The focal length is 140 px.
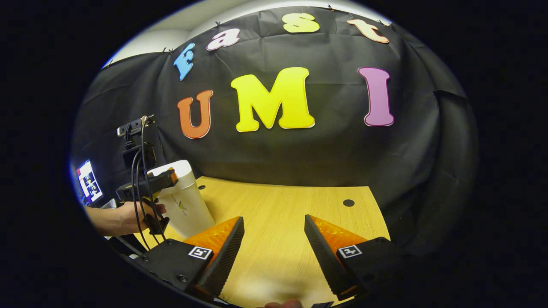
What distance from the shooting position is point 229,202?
615 mm

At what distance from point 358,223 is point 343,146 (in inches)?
14.34

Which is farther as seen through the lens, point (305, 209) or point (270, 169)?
point (270, 169)

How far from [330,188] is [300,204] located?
0.204 meters

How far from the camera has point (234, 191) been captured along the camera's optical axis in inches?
28.07

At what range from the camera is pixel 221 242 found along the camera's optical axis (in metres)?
0.086

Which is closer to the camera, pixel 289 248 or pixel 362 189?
pixel 289 248

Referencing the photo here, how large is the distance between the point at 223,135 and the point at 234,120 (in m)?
0.112

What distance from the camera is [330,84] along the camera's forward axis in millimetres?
424

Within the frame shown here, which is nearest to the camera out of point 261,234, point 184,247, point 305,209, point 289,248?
point 184,247

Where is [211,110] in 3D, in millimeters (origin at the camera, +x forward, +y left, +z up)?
(618, 326, 283)

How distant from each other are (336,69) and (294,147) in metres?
0.429

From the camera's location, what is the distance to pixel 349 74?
0.381 m

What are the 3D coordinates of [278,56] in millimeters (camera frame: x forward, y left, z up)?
(435, -20, 505)

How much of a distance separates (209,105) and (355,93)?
26.92 inches

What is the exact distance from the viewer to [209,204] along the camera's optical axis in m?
0.600

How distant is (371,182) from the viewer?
1.839ft

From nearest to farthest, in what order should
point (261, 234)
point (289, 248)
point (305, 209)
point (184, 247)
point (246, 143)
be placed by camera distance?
point (184, 247) < point (289, 248) < point (261, 234) < point (305, 209) < point (246, 143)

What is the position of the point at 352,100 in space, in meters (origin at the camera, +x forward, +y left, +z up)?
(0.420, -0.303, 0.255)

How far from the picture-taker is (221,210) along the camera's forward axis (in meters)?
0.560

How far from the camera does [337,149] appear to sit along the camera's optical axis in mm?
535

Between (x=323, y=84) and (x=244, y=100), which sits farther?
(x=244, y=100)

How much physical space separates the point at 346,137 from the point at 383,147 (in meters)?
0.198
